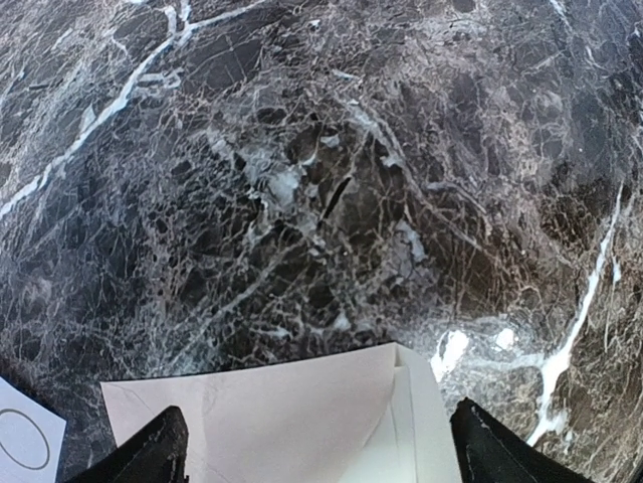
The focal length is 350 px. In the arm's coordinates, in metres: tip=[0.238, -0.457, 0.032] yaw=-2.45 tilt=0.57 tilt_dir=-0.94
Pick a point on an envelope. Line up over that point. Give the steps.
Envelope: pixel (356, 417)
Going straight down, the gripper lands at: (318, 408)
Gap right in the picture ~ 0.013 m
Gap up in the picture ~ -0.004 m
Picture right, in the arm's axes = (cos(yaw), sin(yaw)) = (cos(-2.45), sin(-2.45)) = (-0.770, -0.638)
Picture up, in the arm's axes = (-sin(yaw), cos(yaw)) = (0.638, -0.770)
Move = gap right * picture right + gap up * picture up = 0.013 * (-0.770, -0.638) + (-0.004) * (0.638, -0.770) = (-0.013, -0.005) m
New position = tip + move = (0.238, -0.457) + (-0.013, -0.005) = (0.225, -0.462) m
Length of the move = sqrt((-0.013)**2 + (-0.005)**2) = 0.014 m
Lined up to begin with (within 0.02 m)? 0.014 < 0.02, so yes
